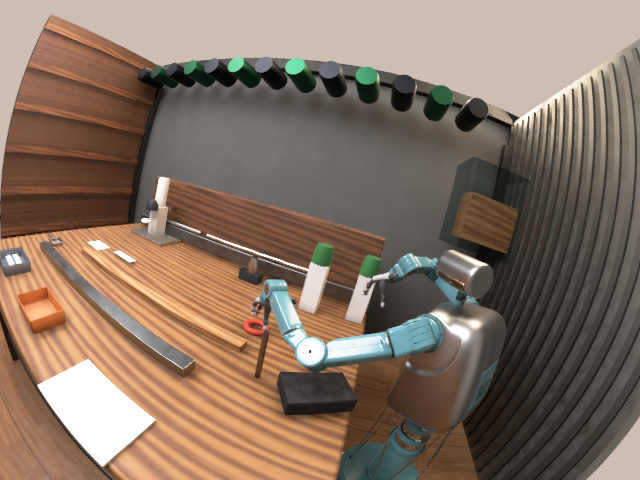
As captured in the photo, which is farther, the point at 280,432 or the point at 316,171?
the point at 316,171

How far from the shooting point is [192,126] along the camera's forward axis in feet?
7.600

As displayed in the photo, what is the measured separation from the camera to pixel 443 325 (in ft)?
2.176

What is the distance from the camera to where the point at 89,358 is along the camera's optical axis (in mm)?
490

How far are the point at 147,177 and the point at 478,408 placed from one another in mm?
3742

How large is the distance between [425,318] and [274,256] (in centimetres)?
120.1

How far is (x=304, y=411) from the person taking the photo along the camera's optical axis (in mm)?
614

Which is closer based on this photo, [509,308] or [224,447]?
[224,447]

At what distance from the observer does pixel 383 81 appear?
71.35 inches

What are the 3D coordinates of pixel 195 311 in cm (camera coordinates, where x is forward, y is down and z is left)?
(98.8, 30.6, 53.3)

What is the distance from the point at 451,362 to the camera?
0.610 m

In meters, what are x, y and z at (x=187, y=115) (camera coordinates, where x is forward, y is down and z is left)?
(2.319, -1.350, 1.437)

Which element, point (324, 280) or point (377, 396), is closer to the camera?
point (324, 280)

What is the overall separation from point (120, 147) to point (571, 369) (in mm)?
3892

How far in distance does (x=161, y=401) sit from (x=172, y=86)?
9.477 feet

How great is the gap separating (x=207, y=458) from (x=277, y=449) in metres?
0.174

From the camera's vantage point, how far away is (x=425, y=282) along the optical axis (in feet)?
6.561

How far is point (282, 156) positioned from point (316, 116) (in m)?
0.458

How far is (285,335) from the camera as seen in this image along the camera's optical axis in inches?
28.68

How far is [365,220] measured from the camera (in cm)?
205.4

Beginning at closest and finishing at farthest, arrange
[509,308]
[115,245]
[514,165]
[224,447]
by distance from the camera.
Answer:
[224,447] → [509,308] → [115,245] → [514,165]

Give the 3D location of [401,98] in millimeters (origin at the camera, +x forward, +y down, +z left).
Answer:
(1509, -959, -552)

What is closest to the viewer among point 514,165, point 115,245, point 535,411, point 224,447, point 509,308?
point 224,447
